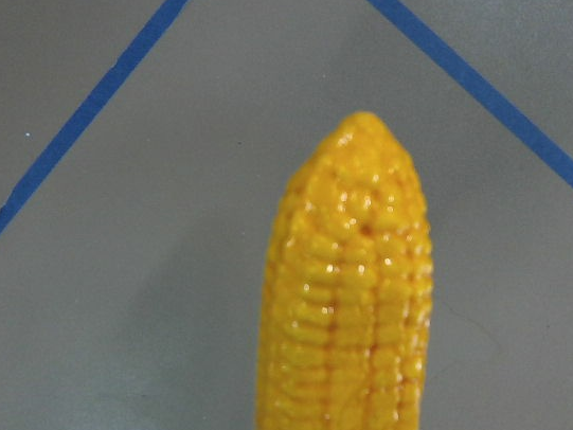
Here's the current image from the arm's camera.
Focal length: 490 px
Q1. Estimate how far from the lens the spot at pixel (385,70) is. I need it in cm. Digits only.
A1. 24.5

Q2. What's the depth to the spot at pixel (185,132)? I need it in cm. Digits only.
A2. 25.2

Q3. How far into the scene is the spot at pixel (493,68), counting from the camera? I need it in cm. Digits only.
A3. 24.3

Q4. Can you tell how far the spot at pixel (447,345) is from the camera? I need it in cm. Digits only.
A4. 26.7

Q5. What's the distance from my viewpoint to the spot at pixel (250,95)? I need it in cm. Digits only.
A5. 24.8

Q6. how far is it the spot at pixel (185,132) to the spot at pixel (312,132)
I need it in cm. Digits only.
A6. 6.6

Q7. How far is the spot at pixel (250,95) away from the spot at pixel (113,264)? I need it in cm. Digits only.
A7. 11.6

Q8. The spot at pixel (312,132) — depth? I need it in cm. Digits only.
A8. 25.1

